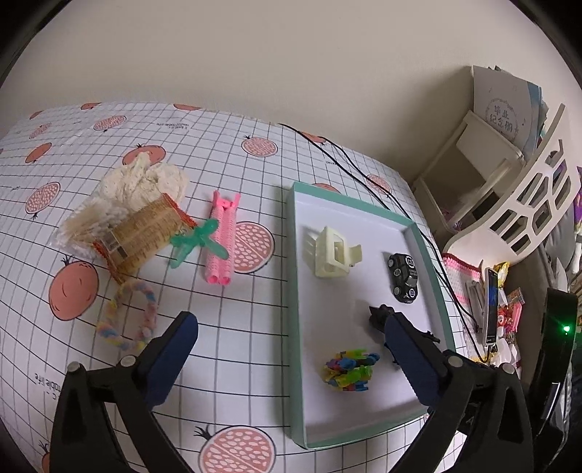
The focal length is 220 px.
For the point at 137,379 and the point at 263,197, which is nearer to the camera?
the point at 137,379

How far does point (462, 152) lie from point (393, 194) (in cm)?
27.0

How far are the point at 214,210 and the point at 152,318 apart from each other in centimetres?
12.7

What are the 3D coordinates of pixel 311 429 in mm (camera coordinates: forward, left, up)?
(151, -19, -160)

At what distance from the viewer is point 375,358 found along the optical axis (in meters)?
0.168

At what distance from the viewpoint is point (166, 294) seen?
18.0cm

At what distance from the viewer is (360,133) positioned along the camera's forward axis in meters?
0.488

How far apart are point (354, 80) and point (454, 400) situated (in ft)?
1.793

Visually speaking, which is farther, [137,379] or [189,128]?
[189,128]

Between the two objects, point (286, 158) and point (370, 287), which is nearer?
point (370, 287)

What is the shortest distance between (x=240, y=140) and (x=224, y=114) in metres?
0.117

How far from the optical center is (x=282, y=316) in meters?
0.210

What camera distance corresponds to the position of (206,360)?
0.532ft

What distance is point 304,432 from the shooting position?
0.126 meters

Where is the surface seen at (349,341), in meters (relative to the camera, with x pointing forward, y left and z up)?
(0.214, -0.062, -0.095)

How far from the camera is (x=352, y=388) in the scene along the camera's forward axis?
0.158 m

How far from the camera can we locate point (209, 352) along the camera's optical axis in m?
0.167
